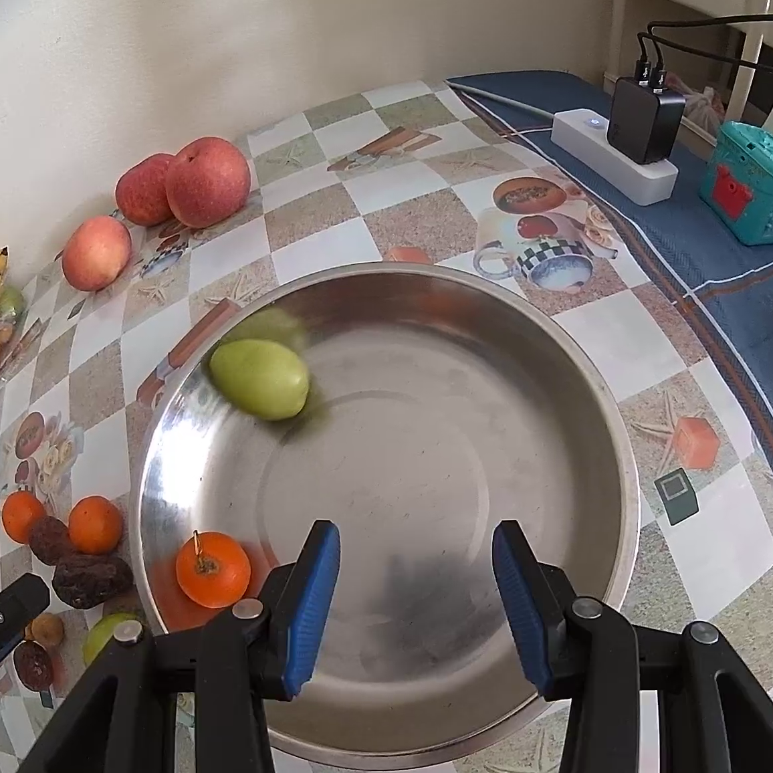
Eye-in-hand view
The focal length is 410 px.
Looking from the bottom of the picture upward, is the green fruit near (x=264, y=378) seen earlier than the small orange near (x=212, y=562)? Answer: no
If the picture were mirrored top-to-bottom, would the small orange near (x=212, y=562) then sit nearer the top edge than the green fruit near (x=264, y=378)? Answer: yes
